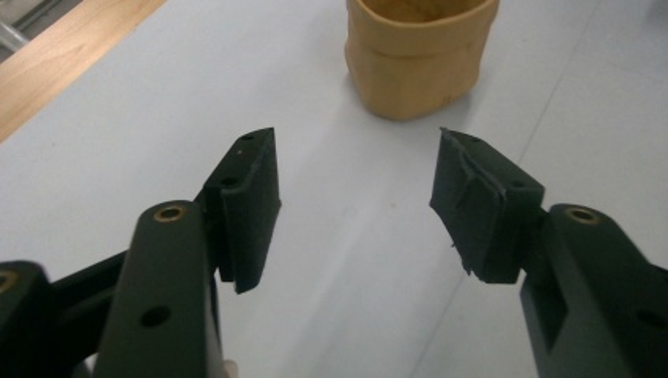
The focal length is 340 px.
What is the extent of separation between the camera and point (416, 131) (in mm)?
222

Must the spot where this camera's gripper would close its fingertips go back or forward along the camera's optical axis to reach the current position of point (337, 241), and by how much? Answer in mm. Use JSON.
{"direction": "forward", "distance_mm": 87}

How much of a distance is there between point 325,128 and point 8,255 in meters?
0.204

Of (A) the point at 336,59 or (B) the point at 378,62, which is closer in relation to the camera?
(B) the point at 378,62

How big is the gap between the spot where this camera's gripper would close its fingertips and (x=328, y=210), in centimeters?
9.7

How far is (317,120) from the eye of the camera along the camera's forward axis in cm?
22.9

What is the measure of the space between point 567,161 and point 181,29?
11.52 inches

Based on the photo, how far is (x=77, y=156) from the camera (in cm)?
22.6

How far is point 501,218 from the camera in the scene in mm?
82

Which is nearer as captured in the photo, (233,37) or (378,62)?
(378,62)

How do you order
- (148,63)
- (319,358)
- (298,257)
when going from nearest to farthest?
(319,358), (298,257), (148,63)

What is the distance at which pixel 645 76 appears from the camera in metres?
0.233

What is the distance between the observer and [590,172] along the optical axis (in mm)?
206

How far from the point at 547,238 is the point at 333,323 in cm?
12.7

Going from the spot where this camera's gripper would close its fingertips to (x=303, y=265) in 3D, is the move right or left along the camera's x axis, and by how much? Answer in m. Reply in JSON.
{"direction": "left", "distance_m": 0.022}

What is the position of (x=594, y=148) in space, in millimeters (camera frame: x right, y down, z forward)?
(163, -25, 212)

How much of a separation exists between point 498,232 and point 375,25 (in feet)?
0.393

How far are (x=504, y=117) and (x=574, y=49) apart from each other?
0.084 metres

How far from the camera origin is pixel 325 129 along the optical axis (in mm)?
226

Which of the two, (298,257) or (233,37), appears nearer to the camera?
(298,257)

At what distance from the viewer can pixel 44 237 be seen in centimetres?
20.4

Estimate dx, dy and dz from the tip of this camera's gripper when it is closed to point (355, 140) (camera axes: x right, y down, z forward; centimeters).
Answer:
(0.9, -2.7, 11.4)

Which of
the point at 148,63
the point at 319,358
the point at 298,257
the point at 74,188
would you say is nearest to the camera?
the point at 319,358

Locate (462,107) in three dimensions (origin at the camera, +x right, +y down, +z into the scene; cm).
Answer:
(8.6, -5.5, 22.9)

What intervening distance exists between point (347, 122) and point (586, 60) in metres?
0.177

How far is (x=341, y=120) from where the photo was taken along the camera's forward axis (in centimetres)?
22.8

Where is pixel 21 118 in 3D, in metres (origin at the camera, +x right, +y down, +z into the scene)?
(-0.245, -0.055, 0.265)
